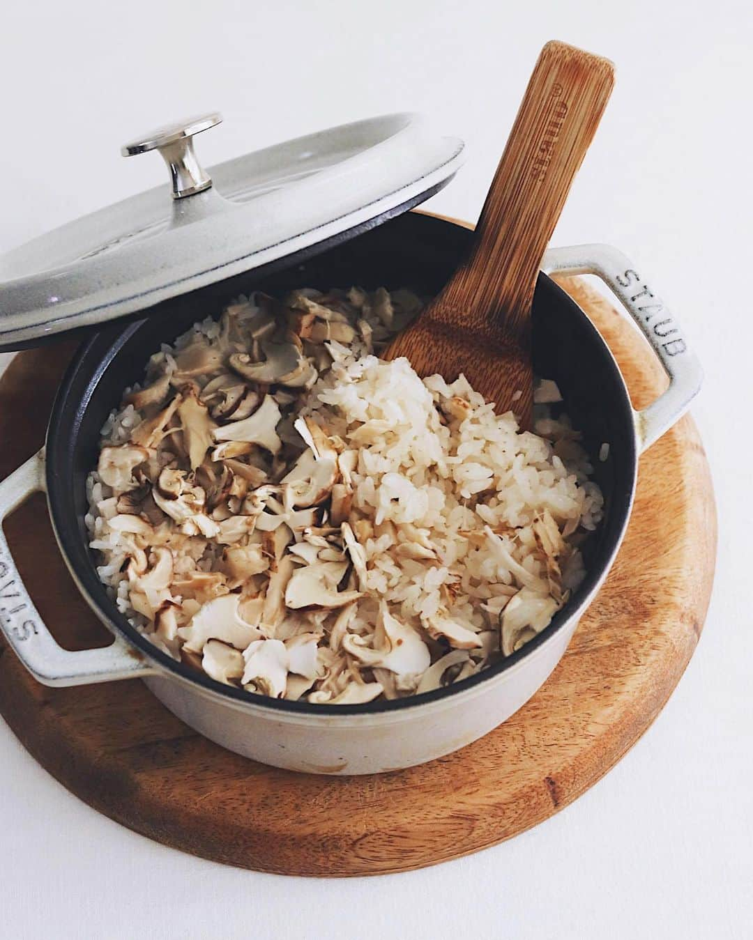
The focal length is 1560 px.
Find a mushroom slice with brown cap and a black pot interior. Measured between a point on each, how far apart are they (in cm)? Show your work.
Mushroom slice with brown cap: pixel (391, 646), depth: about 53.8 cm
Black pot interior: pixel (343, 265), depth: about 64.2 cm
Difference in the image plane: about 14.7 cm
Depth difference = 64.2 - 53.8 = 10.4 cm
Straight-line distance = sqrt(difference in the image plane^2 + depth difference^2) = sqrt(14.7^2 + 10.4^2) = 18.0 cm
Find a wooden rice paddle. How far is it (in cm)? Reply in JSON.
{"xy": [514, 237], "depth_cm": 59.0}
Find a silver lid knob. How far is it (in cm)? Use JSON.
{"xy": [178, 152], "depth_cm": 52.7}
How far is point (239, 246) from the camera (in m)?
0.507
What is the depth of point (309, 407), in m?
0.603
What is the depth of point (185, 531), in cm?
56.6
